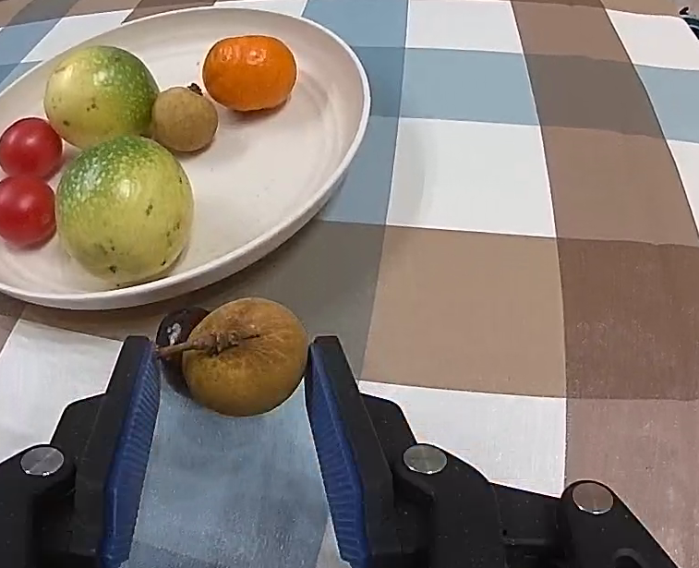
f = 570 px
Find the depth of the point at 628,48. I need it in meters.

0.28

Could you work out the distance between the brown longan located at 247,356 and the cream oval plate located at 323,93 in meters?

0.17

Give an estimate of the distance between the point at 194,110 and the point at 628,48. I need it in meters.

0.24

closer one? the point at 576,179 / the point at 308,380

point at 308,380

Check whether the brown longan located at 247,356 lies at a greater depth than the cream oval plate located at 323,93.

Nope.

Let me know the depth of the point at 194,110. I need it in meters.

0.22

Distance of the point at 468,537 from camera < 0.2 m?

Yep.

